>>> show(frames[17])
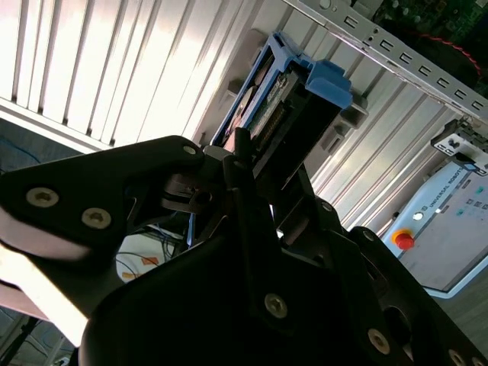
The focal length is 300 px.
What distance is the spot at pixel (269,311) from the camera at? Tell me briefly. Around 6.5 centimeters.
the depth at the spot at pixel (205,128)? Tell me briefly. 47.8 centimeters, roughly.
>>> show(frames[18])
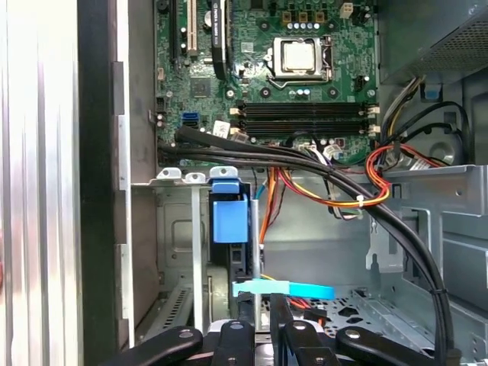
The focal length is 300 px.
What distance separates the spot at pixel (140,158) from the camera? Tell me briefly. 27.7 centimeters.
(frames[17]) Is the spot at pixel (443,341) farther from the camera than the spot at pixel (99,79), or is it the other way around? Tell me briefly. The spot at pixel (99,79), by depth.
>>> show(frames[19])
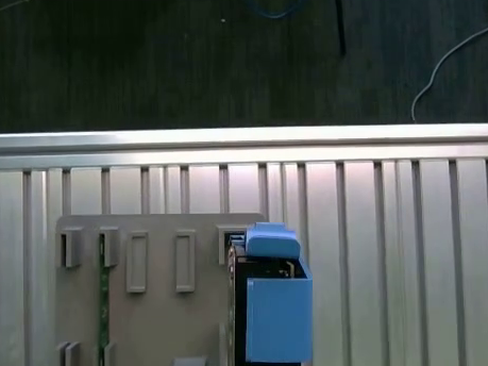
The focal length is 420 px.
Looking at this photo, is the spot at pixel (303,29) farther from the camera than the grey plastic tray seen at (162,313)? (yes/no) Yes
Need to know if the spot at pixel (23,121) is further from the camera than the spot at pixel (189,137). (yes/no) Yes
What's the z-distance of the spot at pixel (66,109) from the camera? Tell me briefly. About 125.2 centimeters from the camera.
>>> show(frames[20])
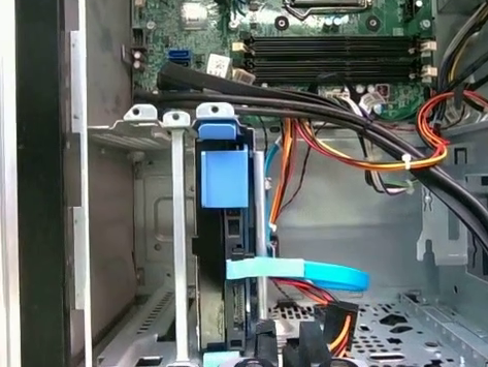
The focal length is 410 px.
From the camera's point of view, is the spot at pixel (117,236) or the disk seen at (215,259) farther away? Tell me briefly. Looks like the spot at pixel (117,236).
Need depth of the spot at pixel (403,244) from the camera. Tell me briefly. Roughly 34.2 centimeters from the viewpoint.
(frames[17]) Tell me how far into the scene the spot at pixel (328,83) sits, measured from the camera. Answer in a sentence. That's 11.3 centimeters.
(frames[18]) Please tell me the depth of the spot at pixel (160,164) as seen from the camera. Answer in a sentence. The camera is 32.3 centimeters from the spot at pixel (160,164).
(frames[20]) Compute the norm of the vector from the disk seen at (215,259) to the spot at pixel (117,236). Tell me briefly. 12.7 centimeters
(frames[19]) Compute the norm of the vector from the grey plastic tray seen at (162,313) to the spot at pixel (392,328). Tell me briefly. Approximately 23.0 centimeters.
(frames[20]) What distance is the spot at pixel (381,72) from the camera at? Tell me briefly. 31.8 centimeters or so.
